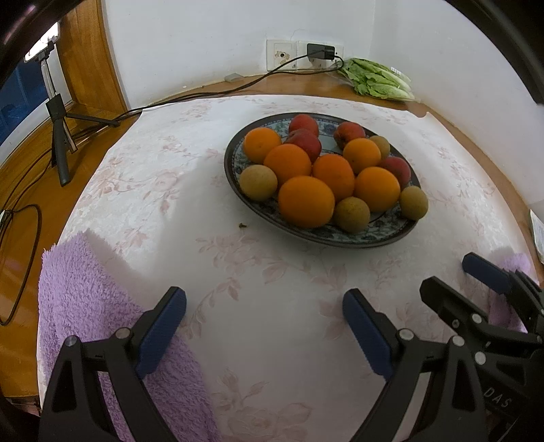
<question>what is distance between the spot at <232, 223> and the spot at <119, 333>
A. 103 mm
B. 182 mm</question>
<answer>A. 103 mm</answer>
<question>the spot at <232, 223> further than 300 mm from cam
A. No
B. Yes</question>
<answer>A. No</answer>
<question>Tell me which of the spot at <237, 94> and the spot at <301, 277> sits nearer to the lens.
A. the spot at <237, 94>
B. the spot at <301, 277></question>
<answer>B. the spot at <301, 277></answer>
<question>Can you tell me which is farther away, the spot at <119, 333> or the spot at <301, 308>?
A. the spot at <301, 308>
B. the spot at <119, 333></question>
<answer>A. the spot at <301, 308></answer>
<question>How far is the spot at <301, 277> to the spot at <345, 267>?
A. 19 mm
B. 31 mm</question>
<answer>B. 31 mm</answer>
